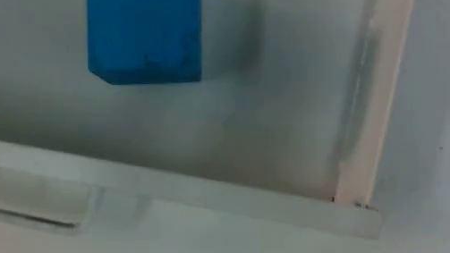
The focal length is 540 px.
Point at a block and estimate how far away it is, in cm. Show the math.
Pixel: (144, 16)
Opposite edges: (87, 18), (200, 18)
Apparent size = 200 - 87 = 113 px
Actual size ≈ 5.0 cm
Depth = focal length × actual size / apparent size = 540 × 5.0 / 113 = 23.9 cm
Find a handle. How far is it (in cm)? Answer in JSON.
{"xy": [30, 208], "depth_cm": 29.6}
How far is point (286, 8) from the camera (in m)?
0.294
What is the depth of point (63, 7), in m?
0.303
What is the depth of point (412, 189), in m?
0.282
